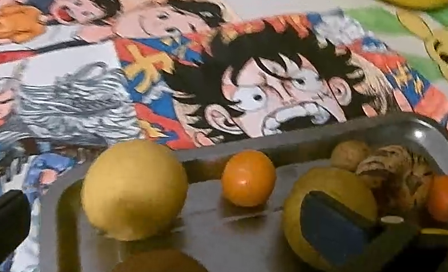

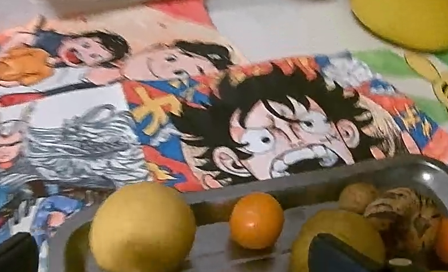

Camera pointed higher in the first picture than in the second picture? No
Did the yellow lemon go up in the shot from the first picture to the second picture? No
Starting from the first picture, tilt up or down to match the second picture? Up
